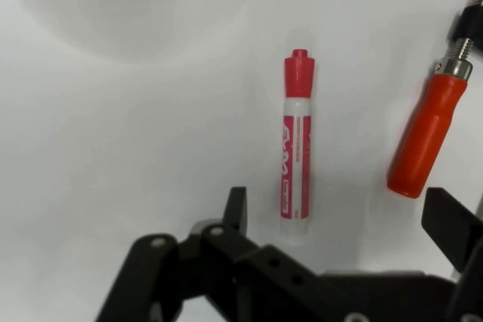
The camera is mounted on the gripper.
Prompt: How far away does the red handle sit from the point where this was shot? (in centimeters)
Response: 21.4 centimetres, roughly.

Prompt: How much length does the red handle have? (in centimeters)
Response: It's 8.1 centimetres long.

